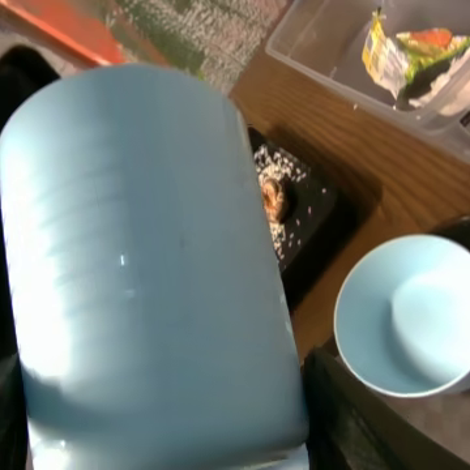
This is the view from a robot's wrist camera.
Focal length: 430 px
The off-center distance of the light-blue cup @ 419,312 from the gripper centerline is 7.7 inches to the right.
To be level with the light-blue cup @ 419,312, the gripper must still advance 8.3 inches.
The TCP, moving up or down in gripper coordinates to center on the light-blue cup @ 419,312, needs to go 5.0 inches down.
